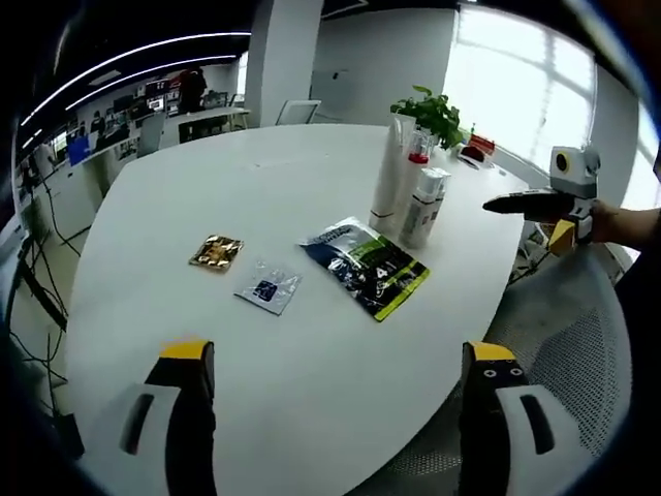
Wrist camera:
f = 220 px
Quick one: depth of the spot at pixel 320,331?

8.3 in.

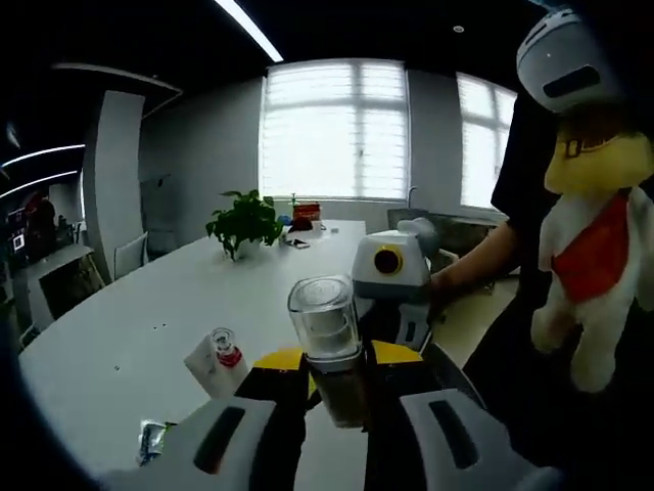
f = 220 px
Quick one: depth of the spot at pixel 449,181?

86.6 in.

